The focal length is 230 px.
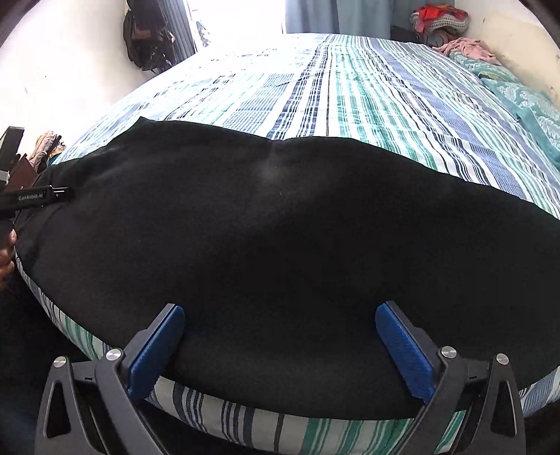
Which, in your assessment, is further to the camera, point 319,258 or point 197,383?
point 319,258

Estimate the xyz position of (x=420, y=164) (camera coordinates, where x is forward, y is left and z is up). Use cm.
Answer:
(15.1, -11.1, 5.1)

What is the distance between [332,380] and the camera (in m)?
0.08

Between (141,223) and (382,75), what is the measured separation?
22.64 inches

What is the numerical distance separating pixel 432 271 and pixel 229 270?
0.376 feet

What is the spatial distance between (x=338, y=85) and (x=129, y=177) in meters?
0.36

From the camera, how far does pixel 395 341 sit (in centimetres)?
7.8

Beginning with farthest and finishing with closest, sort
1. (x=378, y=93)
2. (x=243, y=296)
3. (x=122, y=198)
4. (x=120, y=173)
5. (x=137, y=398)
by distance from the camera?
(x=378, y=93) → (x=120, y=173) → (x=122, y=198) → (x=243, y=296) → (x=137, y=398)

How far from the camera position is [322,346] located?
93mm

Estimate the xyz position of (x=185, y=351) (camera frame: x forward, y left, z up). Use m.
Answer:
(0.094, 0.047, -0.061)

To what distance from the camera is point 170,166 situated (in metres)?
0.18

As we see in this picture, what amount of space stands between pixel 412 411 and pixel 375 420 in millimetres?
19

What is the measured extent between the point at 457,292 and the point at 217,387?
137mm

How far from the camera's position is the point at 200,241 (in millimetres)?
131

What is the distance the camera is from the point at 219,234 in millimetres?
132

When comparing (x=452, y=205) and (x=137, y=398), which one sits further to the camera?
(x=452, y=205)

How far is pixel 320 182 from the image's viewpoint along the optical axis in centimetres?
14.6

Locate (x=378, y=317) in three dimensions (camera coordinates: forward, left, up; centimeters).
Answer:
(9.4, -4.7, -4.2)

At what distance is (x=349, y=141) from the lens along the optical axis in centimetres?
16.2

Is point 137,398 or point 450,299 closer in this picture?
point 137,398

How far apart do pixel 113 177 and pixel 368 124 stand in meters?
0.29

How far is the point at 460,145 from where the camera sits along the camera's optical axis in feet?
0.67

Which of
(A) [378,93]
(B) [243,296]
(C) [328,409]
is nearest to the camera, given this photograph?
(C) [328,409]
